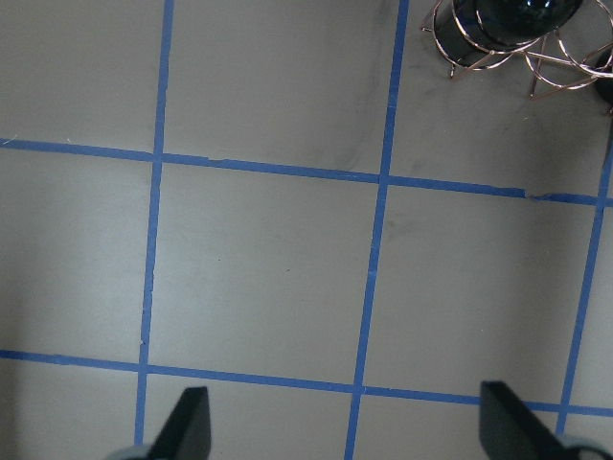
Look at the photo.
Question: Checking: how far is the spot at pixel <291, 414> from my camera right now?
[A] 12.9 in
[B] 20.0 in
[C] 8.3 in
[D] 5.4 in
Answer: B

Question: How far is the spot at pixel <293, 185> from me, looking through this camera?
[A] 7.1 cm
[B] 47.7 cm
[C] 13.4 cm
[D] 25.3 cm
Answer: B

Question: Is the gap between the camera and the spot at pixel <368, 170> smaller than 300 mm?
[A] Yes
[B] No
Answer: B

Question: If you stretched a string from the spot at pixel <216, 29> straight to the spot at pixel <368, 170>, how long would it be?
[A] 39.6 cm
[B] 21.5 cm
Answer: B

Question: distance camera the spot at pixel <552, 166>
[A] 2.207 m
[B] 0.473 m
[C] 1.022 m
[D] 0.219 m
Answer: B

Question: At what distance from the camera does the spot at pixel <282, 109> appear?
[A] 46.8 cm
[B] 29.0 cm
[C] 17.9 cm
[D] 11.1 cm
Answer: A

